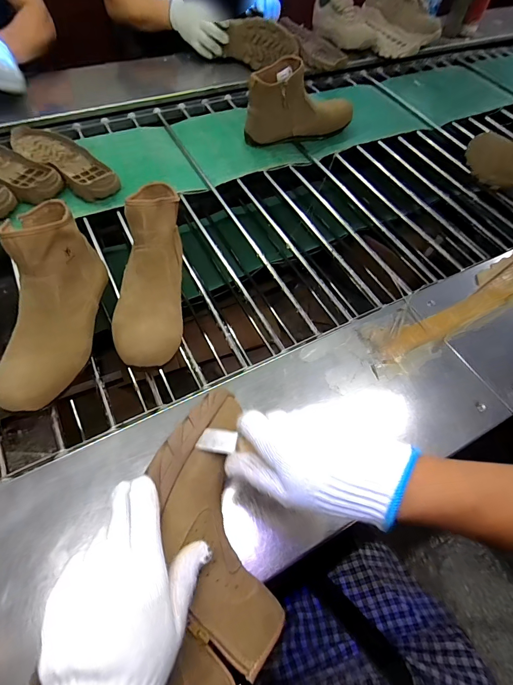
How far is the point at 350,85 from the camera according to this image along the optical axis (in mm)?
1086

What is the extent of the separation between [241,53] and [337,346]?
0.951m

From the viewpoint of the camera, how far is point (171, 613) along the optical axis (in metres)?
0.282

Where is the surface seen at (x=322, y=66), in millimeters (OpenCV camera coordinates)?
(191, -798, 1036)

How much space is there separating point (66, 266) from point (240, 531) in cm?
45.1

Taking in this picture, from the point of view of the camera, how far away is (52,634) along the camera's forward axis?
26.0 centimetres

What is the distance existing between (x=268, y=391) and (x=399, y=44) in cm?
123.1

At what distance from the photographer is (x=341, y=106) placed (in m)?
0.871

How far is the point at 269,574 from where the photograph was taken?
1.284 feet

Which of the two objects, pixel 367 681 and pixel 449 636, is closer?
pixel 367 681

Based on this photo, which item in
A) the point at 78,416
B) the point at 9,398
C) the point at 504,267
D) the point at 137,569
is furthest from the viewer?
the point at 78,416

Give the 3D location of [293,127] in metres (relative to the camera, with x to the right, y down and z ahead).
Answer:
(0.088, -0.517, 0.863)

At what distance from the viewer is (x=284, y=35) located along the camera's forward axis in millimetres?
955

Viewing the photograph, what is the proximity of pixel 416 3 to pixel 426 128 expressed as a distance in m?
0.463

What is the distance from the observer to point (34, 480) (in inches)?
17.12

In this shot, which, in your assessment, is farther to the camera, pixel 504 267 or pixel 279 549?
pixel 504 267

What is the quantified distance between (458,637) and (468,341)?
1.351 ft

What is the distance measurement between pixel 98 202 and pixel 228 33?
66.1 centimetres

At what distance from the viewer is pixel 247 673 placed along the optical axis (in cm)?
30.8

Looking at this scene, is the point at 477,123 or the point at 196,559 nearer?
the point at 196,559

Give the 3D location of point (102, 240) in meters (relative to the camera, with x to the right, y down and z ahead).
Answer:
(-0.479, -0.317, 1.115)

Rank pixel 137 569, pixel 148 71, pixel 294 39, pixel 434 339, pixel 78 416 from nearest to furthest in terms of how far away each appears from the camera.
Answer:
1. pixel 137 569
2. pixel 434 339
3. pixel 78 416
4. pixel 294 39
5. pixel 148 71

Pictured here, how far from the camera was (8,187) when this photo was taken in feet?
2.312
